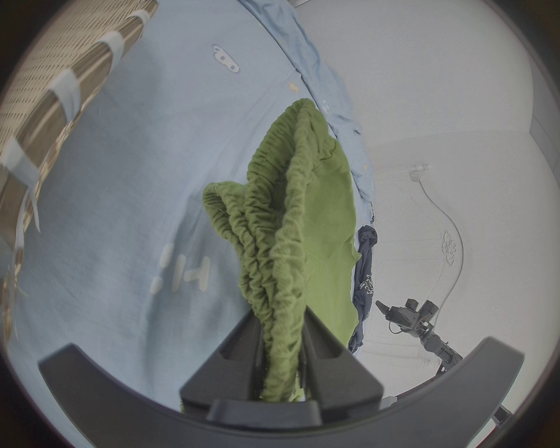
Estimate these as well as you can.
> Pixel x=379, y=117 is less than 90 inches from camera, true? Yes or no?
yes
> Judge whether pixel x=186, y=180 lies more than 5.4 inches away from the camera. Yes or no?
no
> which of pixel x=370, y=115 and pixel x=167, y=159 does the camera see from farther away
Pixel x=370, y=115 is the more distant one.
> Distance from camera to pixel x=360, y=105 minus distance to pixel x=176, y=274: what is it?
About 38.5 inches further away.
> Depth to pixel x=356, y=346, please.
19.7 inches, roughly.
